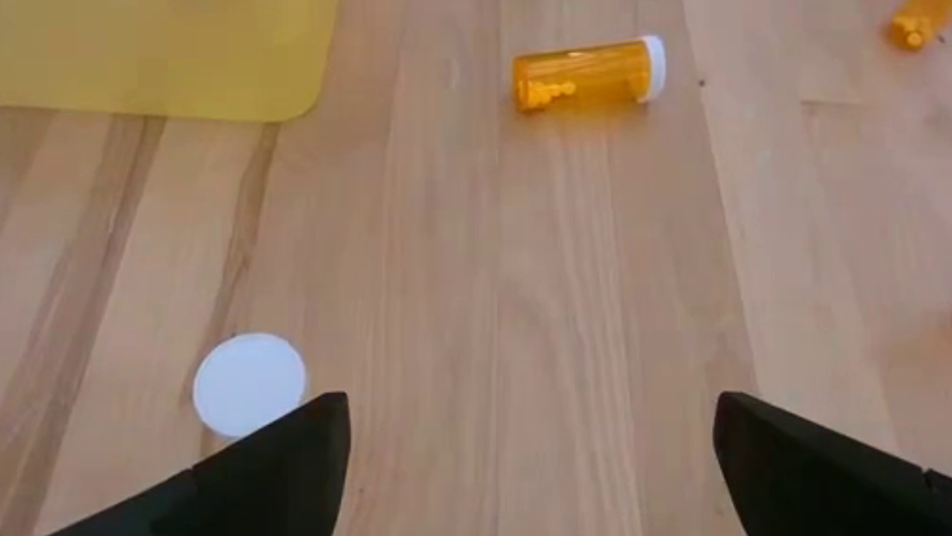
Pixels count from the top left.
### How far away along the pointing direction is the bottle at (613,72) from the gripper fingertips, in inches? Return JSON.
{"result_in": 7.2}

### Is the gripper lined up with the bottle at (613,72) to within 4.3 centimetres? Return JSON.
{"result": false}

